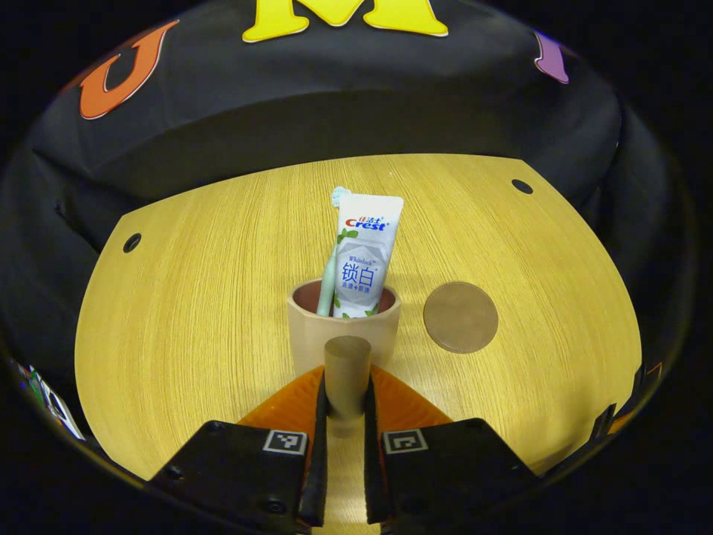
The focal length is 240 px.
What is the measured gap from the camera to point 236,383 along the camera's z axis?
0.801 feet

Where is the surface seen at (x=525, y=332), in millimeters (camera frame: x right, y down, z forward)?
(253, 107, 276)

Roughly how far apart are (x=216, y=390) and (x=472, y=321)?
0.36 meters

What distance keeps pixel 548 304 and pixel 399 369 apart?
28.3cm

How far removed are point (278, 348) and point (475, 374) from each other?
258 millimetres

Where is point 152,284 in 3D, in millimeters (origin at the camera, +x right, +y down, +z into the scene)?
(-380, 34, 321)

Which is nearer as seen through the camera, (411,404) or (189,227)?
(411,404)

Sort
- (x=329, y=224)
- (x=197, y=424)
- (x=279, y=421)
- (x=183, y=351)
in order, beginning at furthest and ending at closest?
(x=329, y=224) > (x=183, y=351) > (x=197, y=424) > (x=279, y=421)

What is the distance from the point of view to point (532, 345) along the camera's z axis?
0.26 m

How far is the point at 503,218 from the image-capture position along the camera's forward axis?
1.327 feet

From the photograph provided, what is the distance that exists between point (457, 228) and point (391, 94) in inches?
12.69

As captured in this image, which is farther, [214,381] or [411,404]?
[214,381]

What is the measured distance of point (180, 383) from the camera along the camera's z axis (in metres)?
0.23

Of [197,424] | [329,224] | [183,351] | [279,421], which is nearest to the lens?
[279,421]

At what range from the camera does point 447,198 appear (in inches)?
16.94

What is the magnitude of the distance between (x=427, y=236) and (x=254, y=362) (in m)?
0.34

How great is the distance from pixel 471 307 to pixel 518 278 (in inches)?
4.60

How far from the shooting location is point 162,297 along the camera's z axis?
308 mm

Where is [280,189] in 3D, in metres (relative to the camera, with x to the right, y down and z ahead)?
(-0.154, -0.183, 0.444)

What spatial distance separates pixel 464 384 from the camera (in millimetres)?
243

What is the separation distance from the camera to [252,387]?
0.797ft

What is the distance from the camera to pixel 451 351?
0.27 meters

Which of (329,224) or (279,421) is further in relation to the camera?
(329,224)
